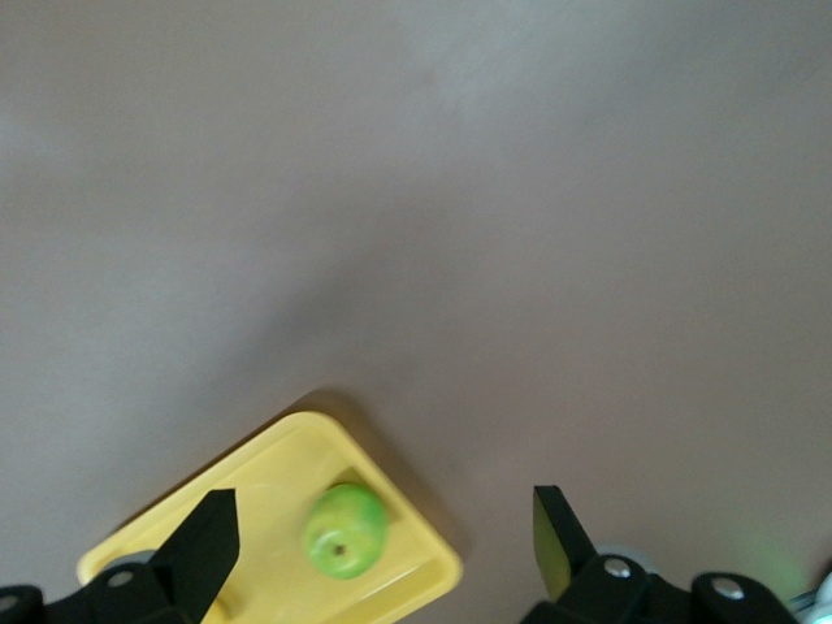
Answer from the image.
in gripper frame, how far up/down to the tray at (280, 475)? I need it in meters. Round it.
down by 0.15 meters
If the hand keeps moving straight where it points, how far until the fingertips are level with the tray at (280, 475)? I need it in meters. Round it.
0.34 meters
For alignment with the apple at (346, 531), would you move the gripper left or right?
left
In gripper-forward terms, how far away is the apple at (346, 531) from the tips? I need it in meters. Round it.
0.29 meters
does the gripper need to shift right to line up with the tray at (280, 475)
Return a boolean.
false
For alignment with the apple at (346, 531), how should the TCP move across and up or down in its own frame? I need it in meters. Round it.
left by 0.05 meters, down by 0.18 meters
